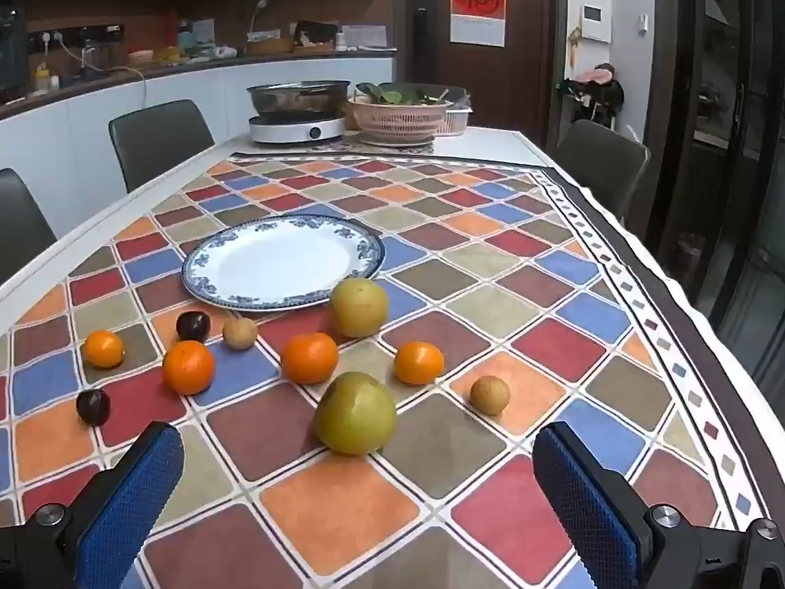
Given a maximum jaw aperture of 0.02m, is the big yellow-green fruit at pixel (357, 415) too wide to be grasped between the jaws? (Y/N) Y
Could you check if the big yellow-green fruit at pixel (357, 415) is to the left or right of the small tan fruit at pixel (491, 394) in this image? left
Suppose the blue-and-white plate at pixel (273, 263) doesn't move. Would the small tan fruit at pixel (491, 394) have to travel farther from the camera or closer to the camera to reach it? farther
Would a person carrying the small tan fruit at pixel (491, 394) over to the blue-and-white plate at pixel (273, 263) have to move it toward the right or the left side of the photo? left
Toward the big yellow-green fruit at pixel (357, 415) in the image: is the blue-and-white plate at pixel (273, 263) moved up or down? down
Say whether the blue-and-white plate at pixel (273, 263) appears up or down from the small tan fruit at pixel (491, 394) in the image. up
